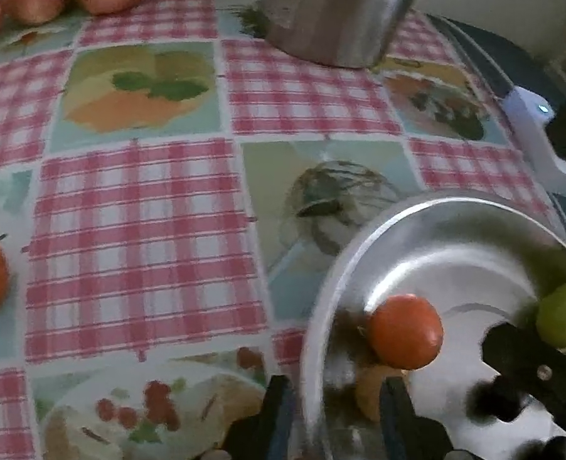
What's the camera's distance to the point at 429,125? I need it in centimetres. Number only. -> 28.3
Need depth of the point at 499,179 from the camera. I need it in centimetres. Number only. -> 27.1
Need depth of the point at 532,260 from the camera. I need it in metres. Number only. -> 0.217
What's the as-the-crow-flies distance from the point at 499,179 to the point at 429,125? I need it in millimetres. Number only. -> 71
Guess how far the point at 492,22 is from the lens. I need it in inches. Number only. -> 17.4
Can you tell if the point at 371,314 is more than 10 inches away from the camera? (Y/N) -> N
